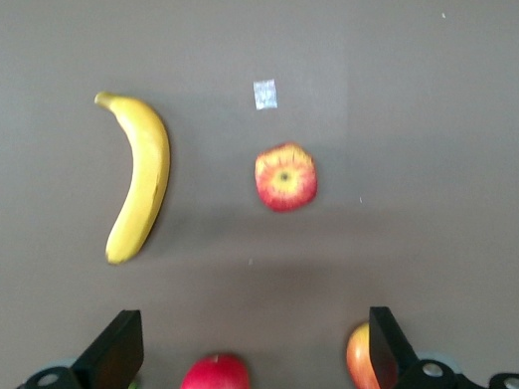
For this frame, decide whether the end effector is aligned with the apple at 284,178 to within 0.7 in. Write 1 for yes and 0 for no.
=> 0
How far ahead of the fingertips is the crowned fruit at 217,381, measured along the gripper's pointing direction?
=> Close to 22.7 cm.
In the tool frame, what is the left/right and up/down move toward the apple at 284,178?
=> The in-plane displacement from the gripper axis to the apple at 284,178 amounts to 1.2 cm to the right and 3.2 cm up.
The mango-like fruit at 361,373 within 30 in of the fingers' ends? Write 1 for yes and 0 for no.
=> 1
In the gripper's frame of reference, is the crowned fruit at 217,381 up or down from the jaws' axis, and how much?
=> The up/down offset of the crowned fruit at 217,381 from the tool axis, in the gripper's own frame, is 18.1 cm down.
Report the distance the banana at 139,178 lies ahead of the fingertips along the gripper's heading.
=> The banana at 139,178: 24.9 cm.
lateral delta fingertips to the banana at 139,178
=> That's 14.2 cm to the left.
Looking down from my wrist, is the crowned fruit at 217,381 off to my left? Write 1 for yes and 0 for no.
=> 1
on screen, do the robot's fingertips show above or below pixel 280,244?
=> In the picture, the robot's fingertips are below pixel 280,244.
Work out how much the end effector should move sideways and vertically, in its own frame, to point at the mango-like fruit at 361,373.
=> Move 9.4 cm to the right and 17.4 cm down.
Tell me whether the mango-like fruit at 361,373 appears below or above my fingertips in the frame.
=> In the frame, the mango-like fruit at 361,373 is below the fingertips.
